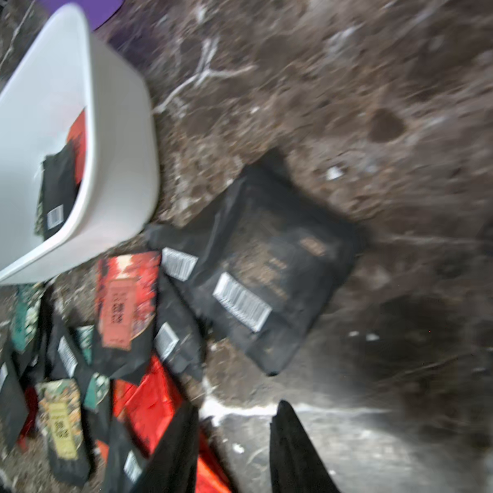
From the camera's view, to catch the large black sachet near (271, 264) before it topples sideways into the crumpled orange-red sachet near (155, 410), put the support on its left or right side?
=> left
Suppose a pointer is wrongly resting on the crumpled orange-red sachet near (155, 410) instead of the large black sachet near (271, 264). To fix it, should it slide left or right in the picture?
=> right
